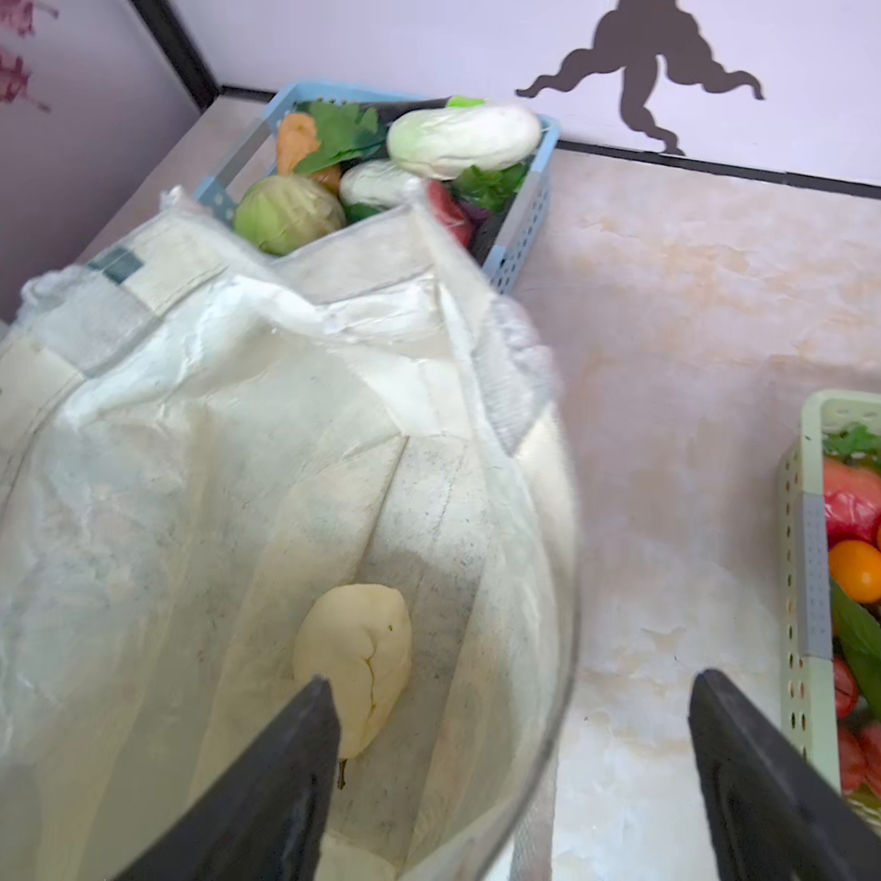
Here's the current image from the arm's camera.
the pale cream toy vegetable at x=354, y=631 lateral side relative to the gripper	left
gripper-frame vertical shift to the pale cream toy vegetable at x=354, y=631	down: 0.147 meters
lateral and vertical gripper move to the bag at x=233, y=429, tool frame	left: 0.159 meters, down: 0.046 meters
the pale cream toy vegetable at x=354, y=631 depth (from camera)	0.289 meters
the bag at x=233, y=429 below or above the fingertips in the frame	above
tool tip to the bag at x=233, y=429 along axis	0.192 meters
